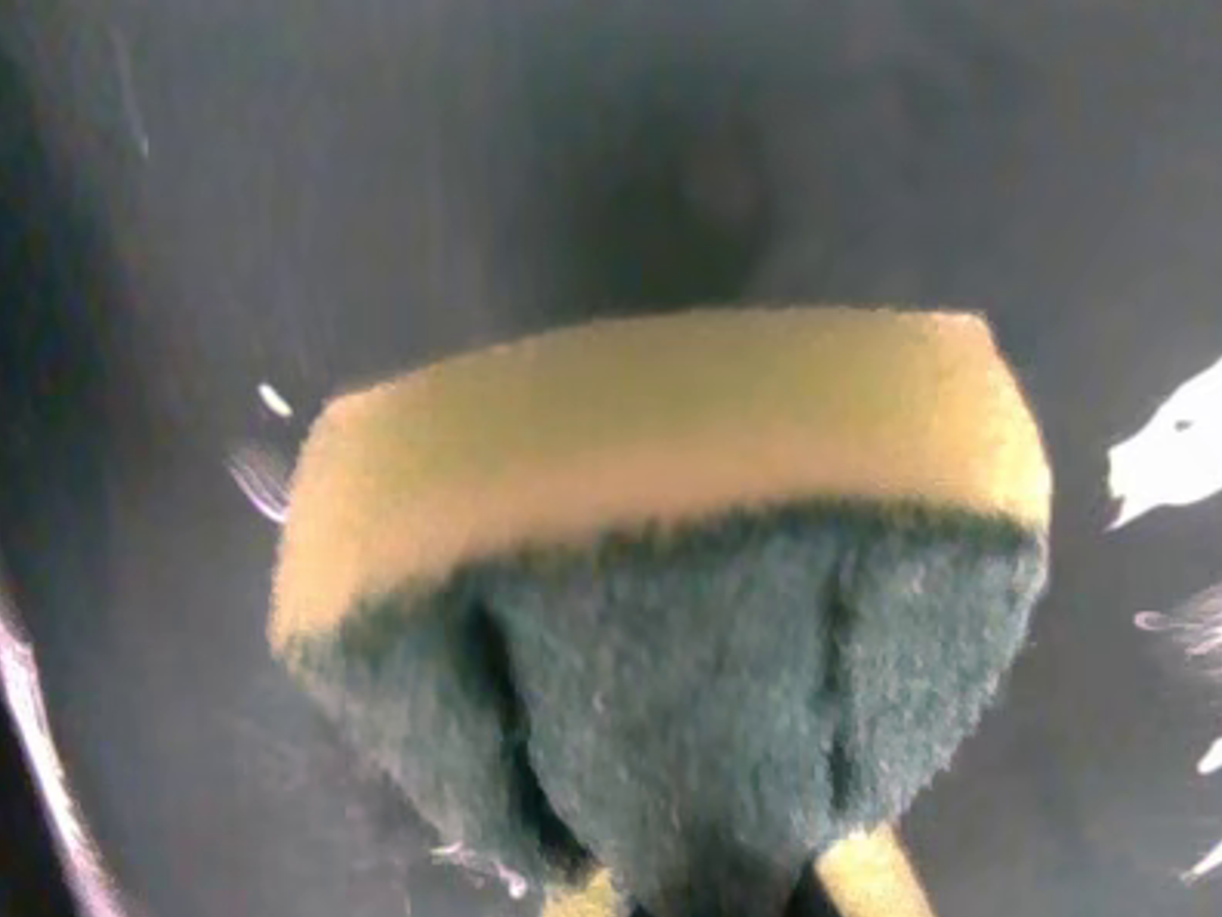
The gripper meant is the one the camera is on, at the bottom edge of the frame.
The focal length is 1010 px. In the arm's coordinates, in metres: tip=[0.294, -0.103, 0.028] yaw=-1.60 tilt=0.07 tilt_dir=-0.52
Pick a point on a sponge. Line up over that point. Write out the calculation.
Sponge: pixel (661, 569)
Spot straight below the gripper: (734, 914)
Offset right in the image ~ -0.005 m
Offset up in the image ~ 0.039 m
Image right, in the arm's axes = (cos(yaw), sin(yaw)) = (cos(-1.60), sin(-1.60)) = (-0.029, -1.000)
Image up, in the arm's axes = (-sin(yaw), cos(yaw)) = (1.000, -0.029)
Move = offset right * image right + offset up * image up = -0.005 * (-0.029, -1.000) + 0.039 * (1.000, -0.029) = (0.039, 0.004) m
Goal = tip + move = (0.294, -0.103) + (0.039, 0.004) = (0.333, -0.099) m
Length of the move = sqrt(0.039**2 + 0.004**2) = 0.039 m
Lined up to begin with (within 0.02 m)? 0.039 >= 0.02, so no
